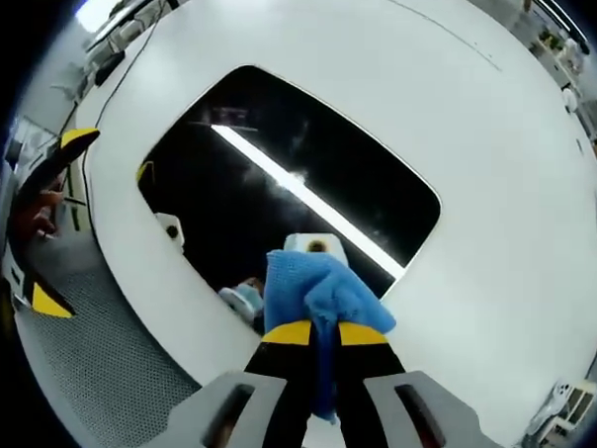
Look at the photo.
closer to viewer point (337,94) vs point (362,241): point (362,241)
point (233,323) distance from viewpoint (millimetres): 137
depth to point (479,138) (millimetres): 138
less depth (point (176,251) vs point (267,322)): point (267,322)
